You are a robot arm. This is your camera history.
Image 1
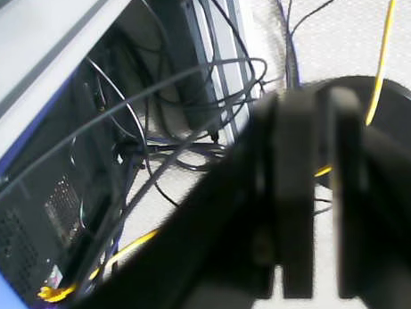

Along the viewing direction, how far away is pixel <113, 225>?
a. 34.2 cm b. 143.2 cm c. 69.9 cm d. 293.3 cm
c.
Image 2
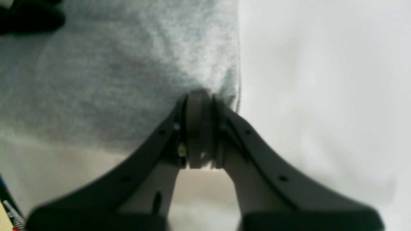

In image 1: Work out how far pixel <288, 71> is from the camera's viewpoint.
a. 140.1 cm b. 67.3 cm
b.
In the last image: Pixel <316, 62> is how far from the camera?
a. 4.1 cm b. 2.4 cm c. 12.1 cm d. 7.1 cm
c.
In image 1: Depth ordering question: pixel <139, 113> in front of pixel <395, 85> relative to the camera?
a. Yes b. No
b.
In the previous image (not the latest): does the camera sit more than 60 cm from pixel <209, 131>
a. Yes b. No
a.
